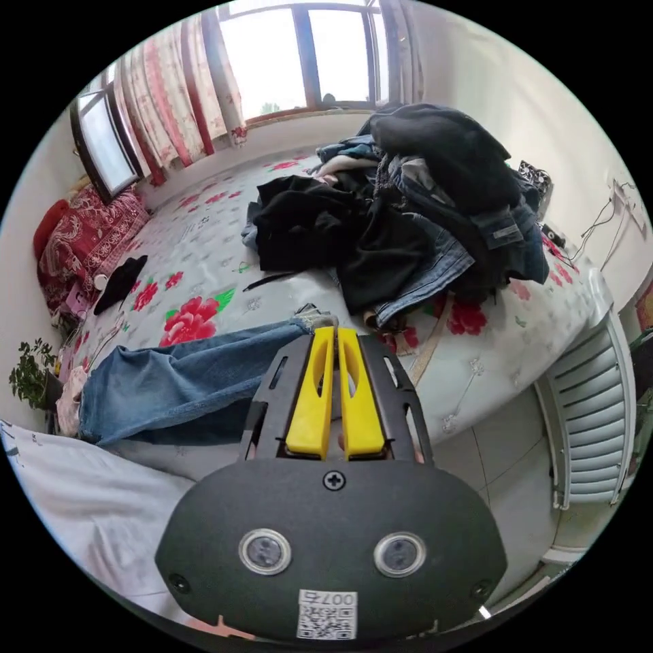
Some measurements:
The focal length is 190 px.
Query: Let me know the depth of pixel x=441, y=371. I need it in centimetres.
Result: About 31.3 centimetres
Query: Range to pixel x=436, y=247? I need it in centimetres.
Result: About 33.0 centimetres
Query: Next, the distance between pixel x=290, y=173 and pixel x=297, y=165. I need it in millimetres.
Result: About 183 millimetres
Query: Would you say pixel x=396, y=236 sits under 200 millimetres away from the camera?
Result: No
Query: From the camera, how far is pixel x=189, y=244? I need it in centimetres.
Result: About 65.0 centimetres
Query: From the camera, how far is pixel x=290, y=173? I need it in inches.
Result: About 37.1 inches
